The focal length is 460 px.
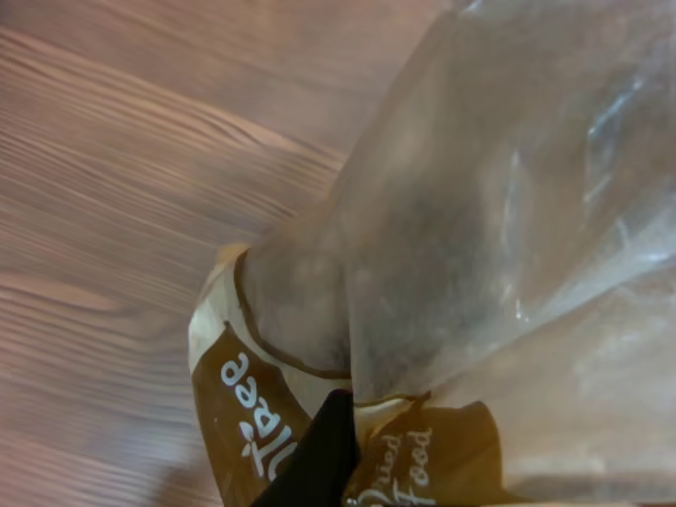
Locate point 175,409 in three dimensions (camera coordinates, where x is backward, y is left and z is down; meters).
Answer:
(-0.363, 0.125, 0.121)

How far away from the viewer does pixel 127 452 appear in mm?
364

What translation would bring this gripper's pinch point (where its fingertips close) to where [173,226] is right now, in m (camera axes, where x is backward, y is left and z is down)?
(-0.260, 0.129, -0.055)

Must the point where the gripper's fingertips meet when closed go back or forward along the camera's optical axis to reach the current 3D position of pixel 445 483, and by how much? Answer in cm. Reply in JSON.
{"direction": "back", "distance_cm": 3.6}

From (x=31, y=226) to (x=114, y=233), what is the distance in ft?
0.192

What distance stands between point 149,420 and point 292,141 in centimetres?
24.1

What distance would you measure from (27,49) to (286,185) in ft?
0.677

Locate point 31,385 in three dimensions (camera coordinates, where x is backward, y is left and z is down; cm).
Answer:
(-35.8, 22.9, 9.9)

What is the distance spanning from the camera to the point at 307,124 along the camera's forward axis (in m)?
0.355

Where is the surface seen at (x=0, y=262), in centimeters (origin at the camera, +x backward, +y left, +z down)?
(-35.2, 24.6, 0.7)

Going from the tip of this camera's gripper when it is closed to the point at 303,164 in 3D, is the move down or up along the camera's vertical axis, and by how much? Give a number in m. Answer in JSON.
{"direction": "up", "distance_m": 0.103}

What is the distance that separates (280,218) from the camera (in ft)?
1.171

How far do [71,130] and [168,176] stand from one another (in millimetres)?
76

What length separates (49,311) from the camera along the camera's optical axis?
0.356 meters

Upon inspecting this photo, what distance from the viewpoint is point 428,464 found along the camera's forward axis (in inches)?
2.51

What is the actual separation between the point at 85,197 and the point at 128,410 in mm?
164

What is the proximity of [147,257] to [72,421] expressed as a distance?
0.138m

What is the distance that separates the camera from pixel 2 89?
345 mm

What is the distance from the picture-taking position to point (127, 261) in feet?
1.166

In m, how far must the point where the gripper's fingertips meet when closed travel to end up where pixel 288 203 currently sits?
0.276

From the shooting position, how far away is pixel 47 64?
1.133ft

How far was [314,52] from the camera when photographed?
352mm
